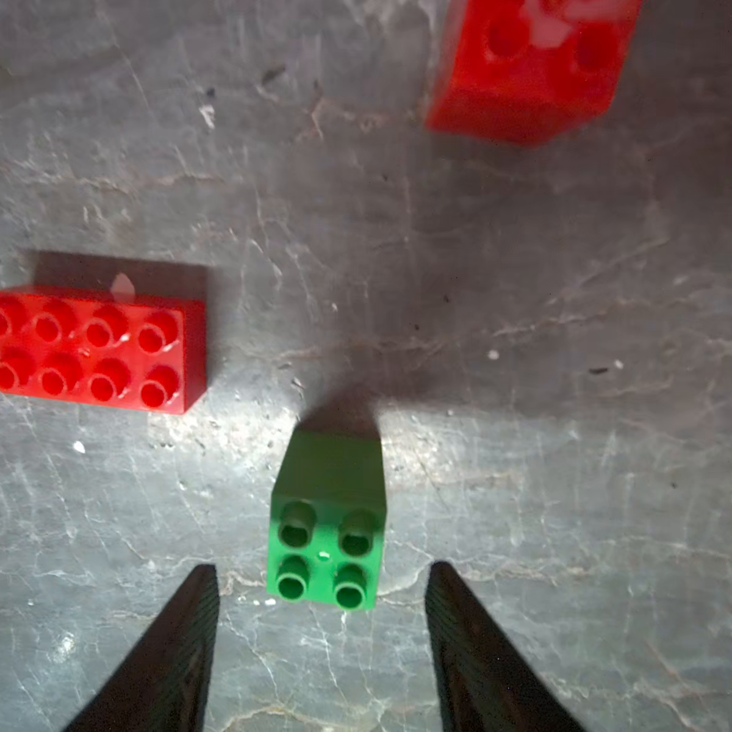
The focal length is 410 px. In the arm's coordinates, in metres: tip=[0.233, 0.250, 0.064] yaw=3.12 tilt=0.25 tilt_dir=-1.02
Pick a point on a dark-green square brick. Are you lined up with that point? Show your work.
Dark-green square brick: pixel (324, 551)
Spot straight below the gripper: (330, 536)
Offset right in the image ≈ -0.001 m
Offset up in the image ≈ -0.005 m
Image right, in the arm's axes = (cos(yaw), sin(yaw)) = (cos(3.12), sin(3.12)) = (-1.000, 0.022)
Image up, in the arm's axes = (-sin(yaw), cos(yaw)) = (-0.022, -1.000)
Move = offset right × image right + offset up × image up = -0.001 × (-1.000, 0.022) + (-0.005) × (-0.022, -1.000) = (0.001, 0.005) m
Target = tip + move = (0.233, 0.250) + (0.001, 0.005) = (0.234, 0.255) m
Length of the move = √(0.001² + 0.005²) = 0.005 m
Lined up (within 0.02 m)? 0.005 < 0.02, so yes
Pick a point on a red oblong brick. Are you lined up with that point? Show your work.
Red oblong brick: pixel (95, 349)
Spot straight below the gripper: (330, 536)
Offset right in the image ≈ -0.073 m
Offset up in the image ≈ 0.043 m
Image right, in the arm's axes = (cos(yaw), sin(yaw)) = (cos(3.12), sin(3.12)) = (-1.000, 0.022)
Image up, in the arm's axes = (-sin(yaw), cos(yaw)) = (-0.022, -1.000)
Move = offset right × image right + offset up × image up = -0.073 × (-1.000, 0.022) + 0.043 × (-0.022, -1.000) = (0.072, -0.045) m
Target = tip + move = (0.233, 0.250) + (0.072, -0.045) = (0.305, 0.205) m
Length of the move = √(0.072² + (-0.045)²) = 0.085 m
Lined up (within 0.02 m)? 0.085 ≥ 0.02, so no
